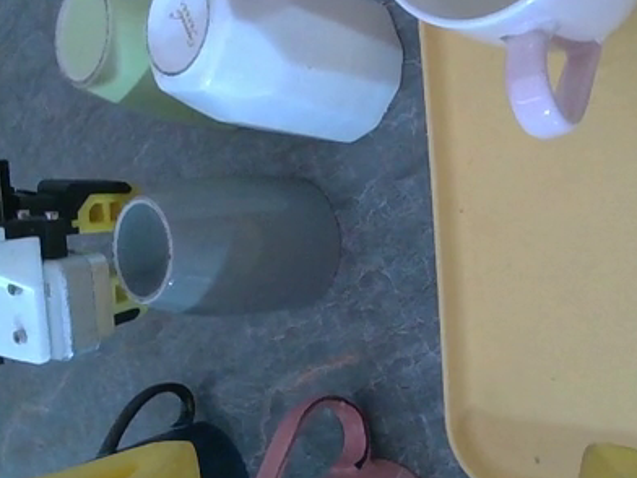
Gripper needs clearance from the dark blue glazed ceramic mug at <225, 475>. Right or left?
Answer: right
For the gripper to back away from the dark blue glazed ceramic mug at <225, 475>, is the correct image-space direction up or down?
Answer: up
